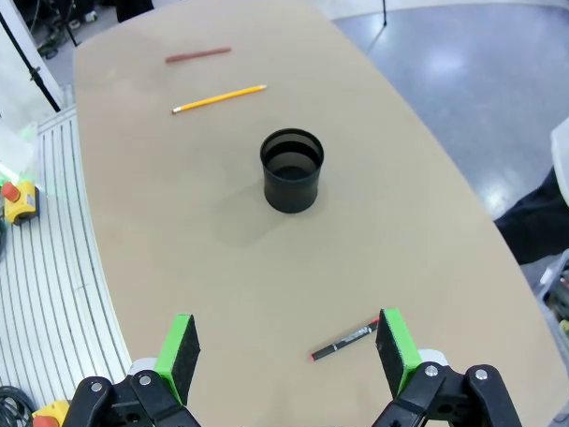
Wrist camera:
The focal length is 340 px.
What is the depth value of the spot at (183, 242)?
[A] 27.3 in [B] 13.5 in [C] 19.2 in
[C] 19.2 in

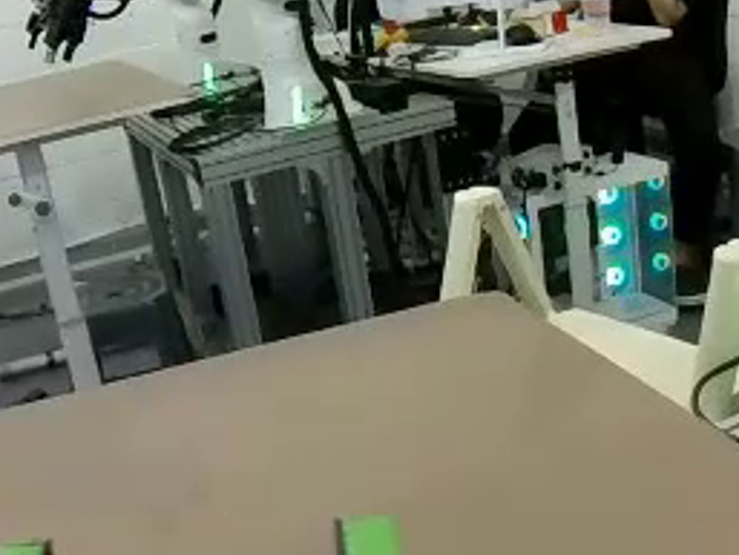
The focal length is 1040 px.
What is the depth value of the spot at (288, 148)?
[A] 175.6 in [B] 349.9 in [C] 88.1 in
[C] 88.1 in

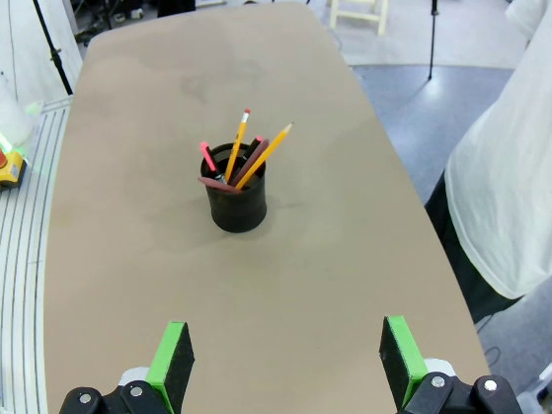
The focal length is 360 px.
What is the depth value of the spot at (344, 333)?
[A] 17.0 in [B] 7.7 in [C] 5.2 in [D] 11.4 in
[A] 17.0 in

